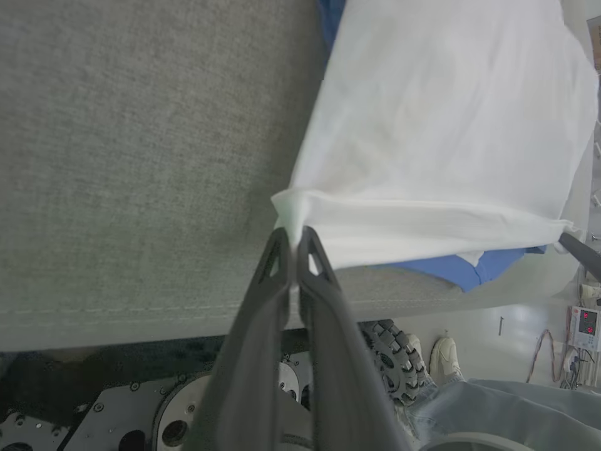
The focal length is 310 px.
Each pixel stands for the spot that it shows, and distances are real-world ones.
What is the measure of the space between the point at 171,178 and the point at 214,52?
0.156 ft

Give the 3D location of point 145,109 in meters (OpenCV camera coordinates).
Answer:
(-0.051, -0.038, 0.096)

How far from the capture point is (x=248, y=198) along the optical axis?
0.13 meters

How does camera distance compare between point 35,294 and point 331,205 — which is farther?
point 331,205

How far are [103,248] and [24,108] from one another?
0.157 feet

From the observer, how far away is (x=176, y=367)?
0.32 m

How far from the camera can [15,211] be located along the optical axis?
8.3cm

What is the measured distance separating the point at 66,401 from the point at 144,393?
0.218 feet

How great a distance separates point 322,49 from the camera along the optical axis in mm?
138

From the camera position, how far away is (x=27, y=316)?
0.311 feet

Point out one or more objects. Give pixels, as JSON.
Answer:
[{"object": "garment", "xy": [446, 137]}]

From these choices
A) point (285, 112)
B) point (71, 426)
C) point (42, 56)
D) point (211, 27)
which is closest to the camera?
point (42, 56)

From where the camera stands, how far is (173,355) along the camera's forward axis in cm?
32.5

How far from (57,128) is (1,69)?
1.8 centimetres

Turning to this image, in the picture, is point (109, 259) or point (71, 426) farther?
point (71, 426)

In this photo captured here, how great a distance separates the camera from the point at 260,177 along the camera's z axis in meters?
0.13

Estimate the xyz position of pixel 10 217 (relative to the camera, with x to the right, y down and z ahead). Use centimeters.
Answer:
(-8.4, -0.2, 8.2)

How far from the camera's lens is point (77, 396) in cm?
24.2
